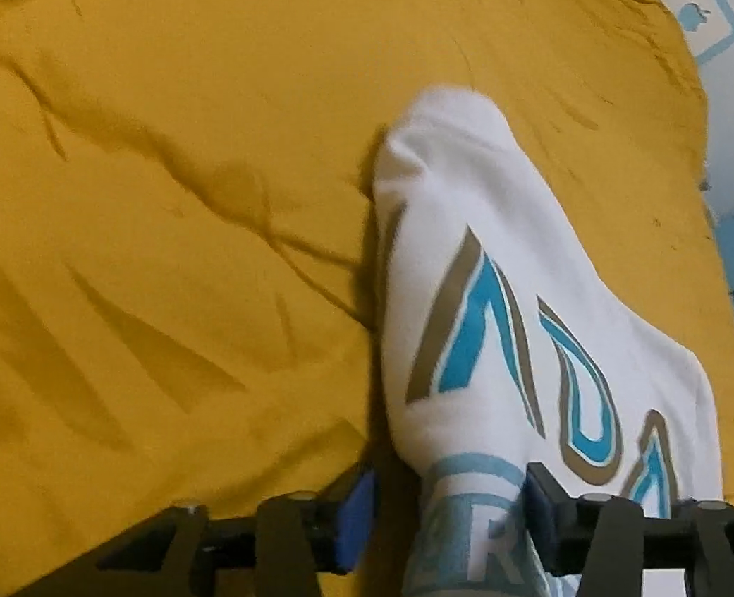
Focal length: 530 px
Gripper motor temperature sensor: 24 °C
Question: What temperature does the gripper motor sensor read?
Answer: 24 °C

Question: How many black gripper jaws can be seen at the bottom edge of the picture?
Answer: Two

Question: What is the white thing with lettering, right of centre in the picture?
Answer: A piece of white printed fabric, likely clothing

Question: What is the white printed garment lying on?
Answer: A mustard-yellow cloth

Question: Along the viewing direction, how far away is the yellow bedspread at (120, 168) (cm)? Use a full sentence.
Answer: The camera sees the yellow bedspread at (120, 168) at a depth of 13.5 cm.

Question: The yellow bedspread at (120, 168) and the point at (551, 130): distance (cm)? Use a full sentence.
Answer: The Euclidean distance from the yellow bedspread at (120, 168) to the point at (551, 130) measures 36.7 cm.

